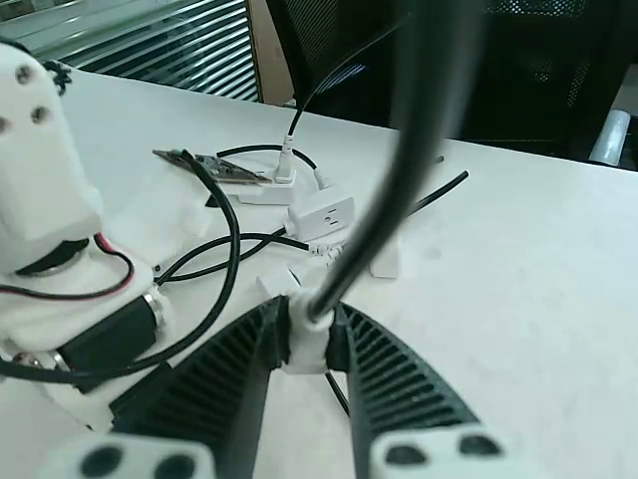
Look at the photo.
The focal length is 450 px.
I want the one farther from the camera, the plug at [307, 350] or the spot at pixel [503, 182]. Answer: The spot at pixel [503, 182].
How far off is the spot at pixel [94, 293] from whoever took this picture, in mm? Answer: Roughly 146 mm from the viewpoint.
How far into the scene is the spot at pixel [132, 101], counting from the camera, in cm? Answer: The spot at pixel [132, 101] sits about 54.9 cm away.
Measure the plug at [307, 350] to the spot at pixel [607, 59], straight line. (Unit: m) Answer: I get 0.496 m.
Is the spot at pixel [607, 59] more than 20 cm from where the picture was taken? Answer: yes
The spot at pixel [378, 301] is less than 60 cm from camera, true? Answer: yes
